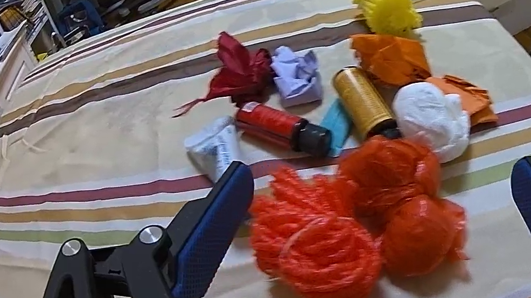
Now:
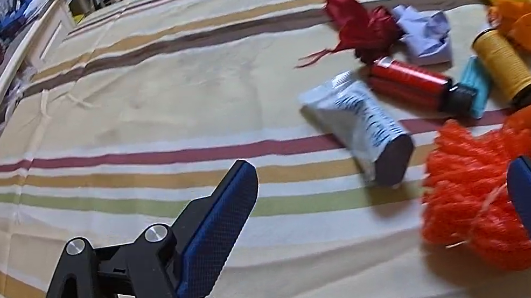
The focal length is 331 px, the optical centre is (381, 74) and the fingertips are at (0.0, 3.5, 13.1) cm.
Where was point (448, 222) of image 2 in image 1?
[262, 259]
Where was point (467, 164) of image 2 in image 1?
[279, 208]
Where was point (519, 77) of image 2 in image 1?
[371, 114]
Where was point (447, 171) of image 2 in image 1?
[263, 213]
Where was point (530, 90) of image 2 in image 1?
[384, 126]
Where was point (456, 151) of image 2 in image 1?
[280, 195]
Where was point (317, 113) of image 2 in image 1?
[196, 156]
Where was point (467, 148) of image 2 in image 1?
[288, 192]
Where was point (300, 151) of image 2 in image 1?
[182, 190]
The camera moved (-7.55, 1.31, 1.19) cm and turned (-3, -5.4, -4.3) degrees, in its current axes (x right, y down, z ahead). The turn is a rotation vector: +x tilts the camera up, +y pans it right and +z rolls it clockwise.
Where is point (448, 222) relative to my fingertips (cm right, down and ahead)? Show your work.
In image 1: (262, 259)
Lens distortion: too large to triangulate
Depth ≈ 12.6 cm
Right of the camera ≈ 2.8 cm
Down from the camera ≈ 6.1 cm
Offset = (right, down, depth) - fingertips = (2.8, 6.1, 12.6) - (0.0, 3.5, 13.1) = (2.8, 2.6, -0.5) cm
Between the fingers? no
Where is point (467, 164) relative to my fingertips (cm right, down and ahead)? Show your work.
In image 1: (279, 208)
Lens distortion: too large to triangulate
Depth ≈ 13.9 cm
Right of the camera ≈ 3.8 cm
Down from the camera ≈ 4.0 cm
Offset = (right, down, depth) - fingertips = (3.8, 4.0, 13.9) - (0.0, 3.5, 13.1) = (3.8, 0.5, 0.8) cm
Between the fingers? maybe
